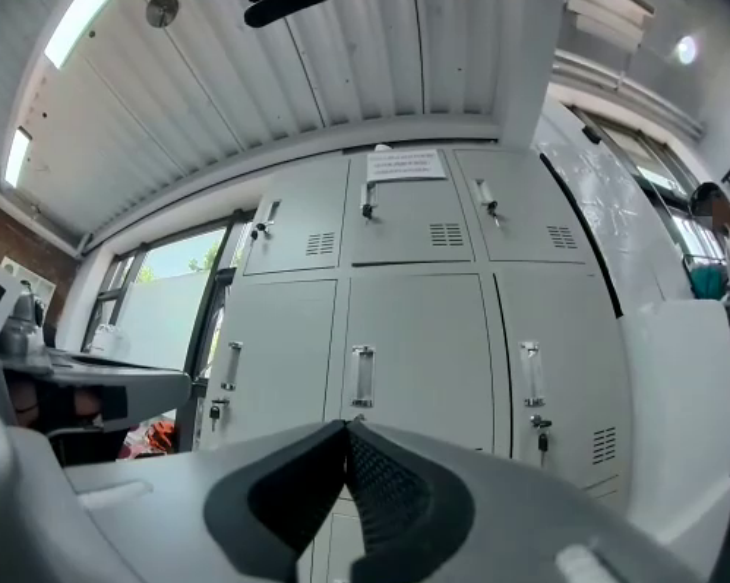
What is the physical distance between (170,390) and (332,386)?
0.287 meters

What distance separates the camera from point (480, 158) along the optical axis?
0.519 metres

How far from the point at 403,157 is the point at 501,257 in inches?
14.67

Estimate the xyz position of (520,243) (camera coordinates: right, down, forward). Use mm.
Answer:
(318, -104, 407)

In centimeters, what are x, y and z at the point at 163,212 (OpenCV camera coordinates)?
(-163.7, -69.9, 138.3)

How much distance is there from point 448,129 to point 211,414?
1.821m

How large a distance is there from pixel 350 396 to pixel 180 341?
1608mm

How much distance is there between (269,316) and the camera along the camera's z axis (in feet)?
1.431

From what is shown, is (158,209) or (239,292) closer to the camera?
(239,292)

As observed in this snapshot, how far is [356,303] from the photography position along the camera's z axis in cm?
41.3

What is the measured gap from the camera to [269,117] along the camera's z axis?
4.104 feet

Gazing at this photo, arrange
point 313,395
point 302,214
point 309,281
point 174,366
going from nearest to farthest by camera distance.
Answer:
point 313,395 < point 309,281 < point 302,214 < point 174,366

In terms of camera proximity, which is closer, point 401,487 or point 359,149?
point 401,487

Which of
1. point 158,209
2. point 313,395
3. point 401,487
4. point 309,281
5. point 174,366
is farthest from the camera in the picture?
point 158,209

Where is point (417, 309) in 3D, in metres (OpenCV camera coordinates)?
(0.094, 0.030, 0.389)

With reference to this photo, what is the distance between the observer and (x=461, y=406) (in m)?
0.312

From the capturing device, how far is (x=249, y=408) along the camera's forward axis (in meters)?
0.366

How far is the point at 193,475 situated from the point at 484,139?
1.768 metres

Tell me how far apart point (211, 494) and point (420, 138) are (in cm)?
165.1

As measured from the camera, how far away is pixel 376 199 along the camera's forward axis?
1.669ft

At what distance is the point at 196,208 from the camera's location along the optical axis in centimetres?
141.8

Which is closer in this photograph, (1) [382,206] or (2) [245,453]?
(2) [245,453]

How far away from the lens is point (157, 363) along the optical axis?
1.231 m
